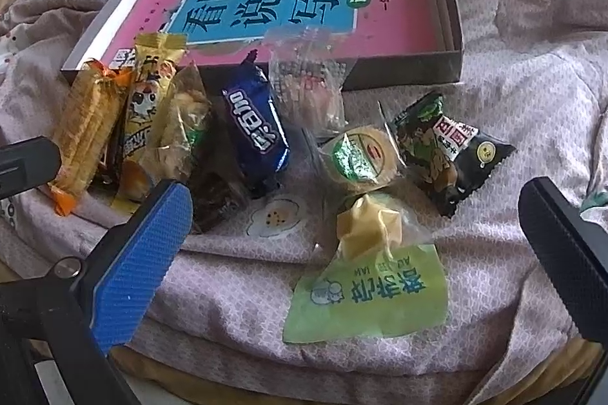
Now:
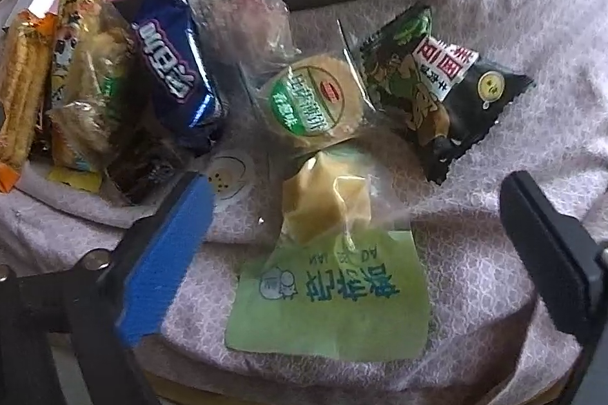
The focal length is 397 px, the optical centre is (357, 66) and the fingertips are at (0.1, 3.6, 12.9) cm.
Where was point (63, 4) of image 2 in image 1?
[141, 63]
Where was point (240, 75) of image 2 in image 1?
[304, 137]
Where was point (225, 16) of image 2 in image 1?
[299, 93]
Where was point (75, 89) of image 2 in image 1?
[158, 136]
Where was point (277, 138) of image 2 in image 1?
[332, 184]
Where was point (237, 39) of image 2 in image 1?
[305, 110]
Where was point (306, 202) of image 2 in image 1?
[358, 227]
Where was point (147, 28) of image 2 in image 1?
[236, 95]
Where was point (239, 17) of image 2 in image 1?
[309, 94]
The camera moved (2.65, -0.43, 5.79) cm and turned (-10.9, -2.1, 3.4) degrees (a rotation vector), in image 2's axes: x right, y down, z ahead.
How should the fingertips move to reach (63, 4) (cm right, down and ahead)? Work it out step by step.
Match in image 1: (141, 63)
Lens distortion: too large to triangulate
Depth by eye ≈ 16.3 cm
Right of the camera ≈ -15.3 cm
Down from the camera ≈ -3.2 cm
Offset = (right, down, depth) − fingertips = (-15.3, -3.2, 16.3) − (0.1, 3.6, 12.9) = (-15.4, -6.8, 3.4) cm
Would closing now pinch that exact spot? no
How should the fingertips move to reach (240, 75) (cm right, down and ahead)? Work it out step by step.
Match in image 1: (304, 137)
Lens distortion: small
With the camera's turn undone = (304, 137) rotated by (10.9, 2.1, -3.4) degrees = (322, 63)
Disparity in x = 322 − 240 = 82 px
Pixels from centre = 322 − 357 = -35 px
Depth = (focal length × move right − pixels from centre × move ahead) ÷ disparity = (397 × 2.65 − (-35) × 5.79) ÷ 82 = (1052.05 − (-202.65)) ÷ 82 = 1254.7 ÷ 82 = 15.3 cm
Right of the camera ≈ -4.7 cm
Down from the camera ≈ 0.3 cm
Offset = (right, down, depth) − fingertips = (-4.7, 0.3, 15.3) − (0.1, 3.6, 12.9) = (-4.8, -3.3, 2.4) cm
Would closing now pinch that exact spot? no
